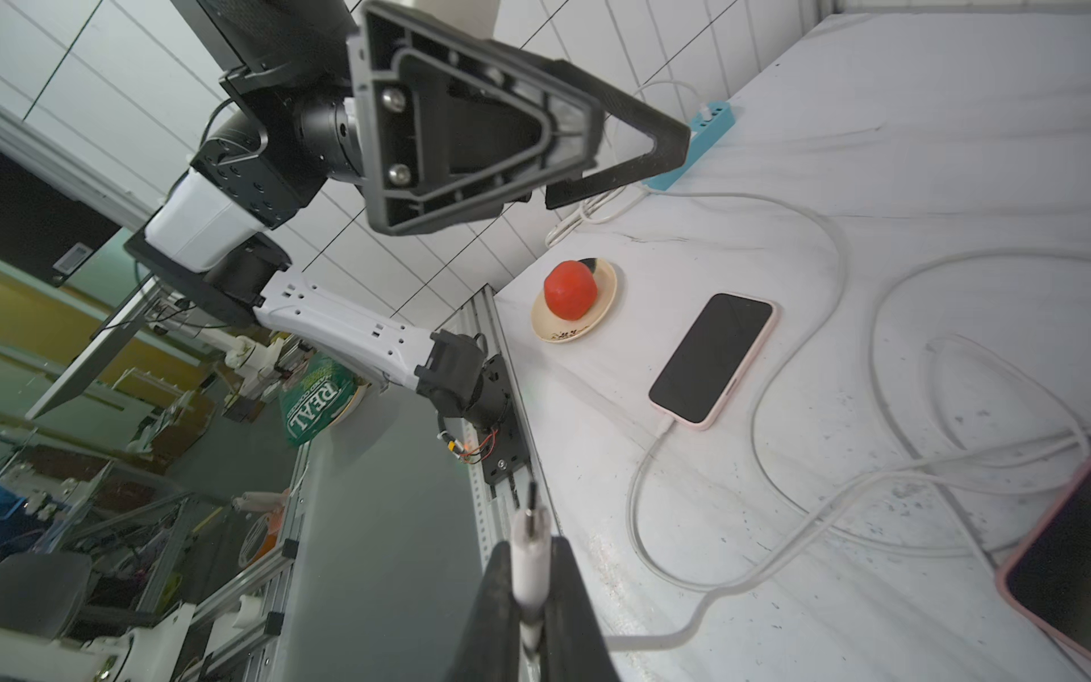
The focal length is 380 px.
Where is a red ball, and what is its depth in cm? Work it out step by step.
Location: (570, 282)
Endpoints: (552, 312), (589, 268)
Size in pixels = √((589 − 552)² + (312 − 268)²) = 57 px
Physical size ≈ 8.0 cm
Depth = focal length × physical size / size in pixels = 380 × 8.0 / 57 = 53.3 cm
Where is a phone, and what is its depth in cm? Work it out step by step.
Location: (725, 337)
Endpoints: (673, 417), (751, 298)
Size in pixels = √((751 − 673)² + (417 − 298)²) = 142 px
Physical size ≈ 15.4 cm
Depth = focal length × physical size / size in pixels = 380 × 15.4 / 142 = 41.2 cm
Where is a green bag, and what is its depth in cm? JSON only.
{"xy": [316, 399], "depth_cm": 79.2}
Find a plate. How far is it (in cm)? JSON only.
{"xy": [554, 330], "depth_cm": 58.8}
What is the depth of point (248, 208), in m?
0.325
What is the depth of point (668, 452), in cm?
39.5
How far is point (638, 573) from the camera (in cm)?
35.2
